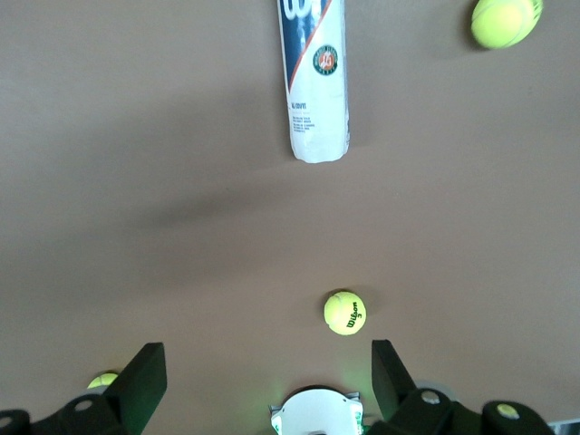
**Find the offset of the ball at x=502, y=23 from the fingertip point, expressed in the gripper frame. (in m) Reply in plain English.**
Measured from the fingertips in the gripper frame, the ball at x=502, y=23 lies 0.244 m to the right, 0.248 m up and 0.246 m forward.

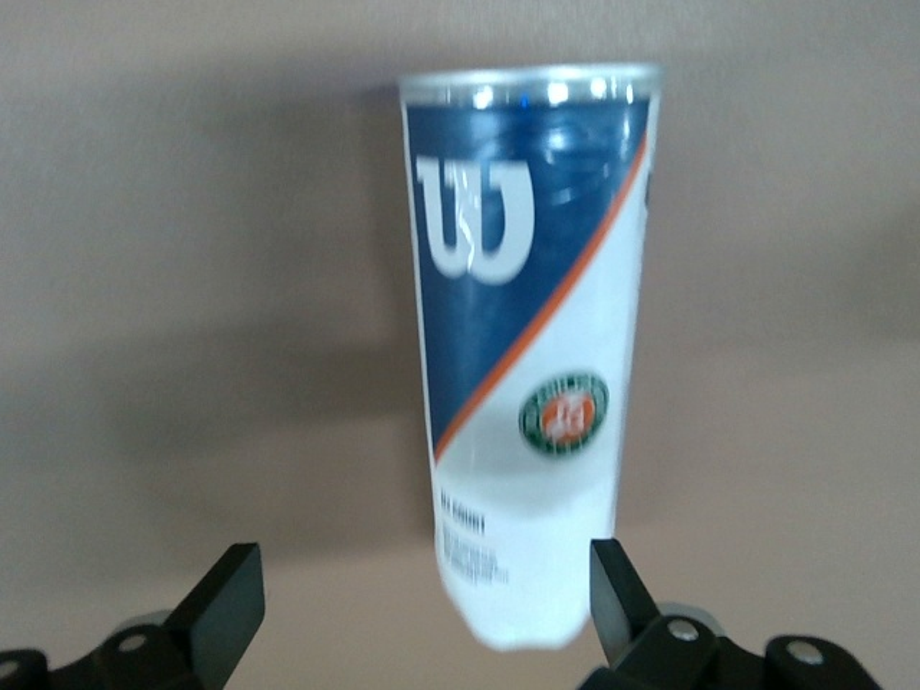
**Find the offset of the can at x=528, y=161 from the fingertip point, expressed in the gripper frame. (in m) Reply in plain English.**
Measured from the fingertips in the gripper frame, the can at x=528, y=161 lies 0.026 m to the right, 0.107 m up and 0.018 m back.

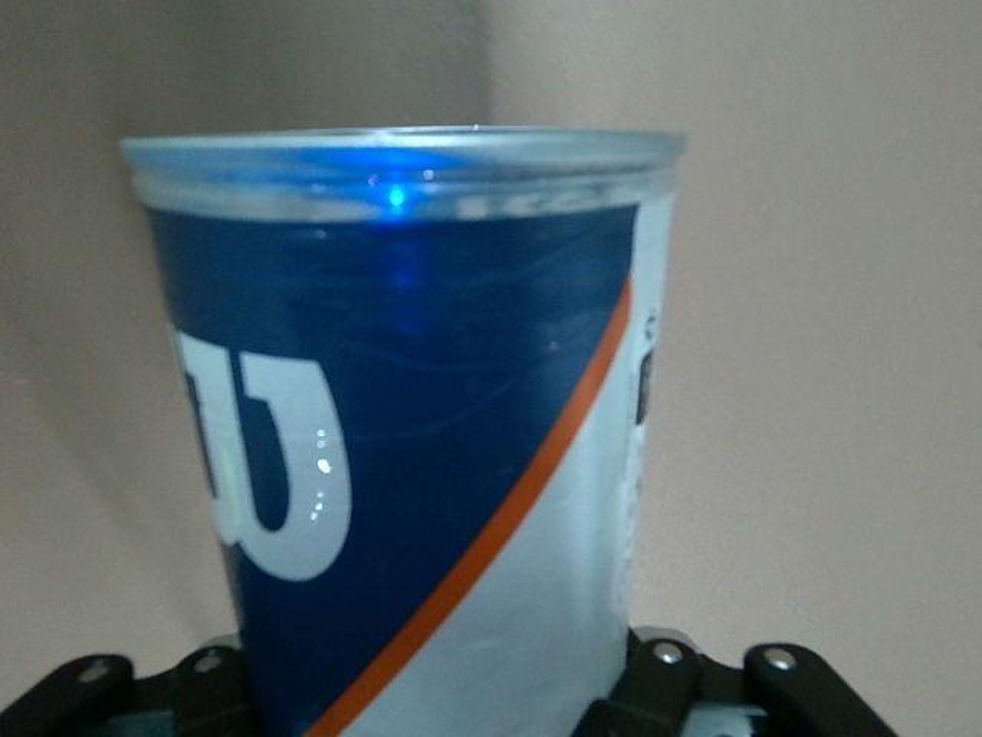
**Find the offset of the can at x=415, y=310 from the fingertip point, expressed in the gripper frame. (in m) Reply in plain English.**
Measured from the fingertips in the gripper frame, the can at x=415, y=310 lies 0.002 m to the left, 0.077 m up and 0.066 m back.

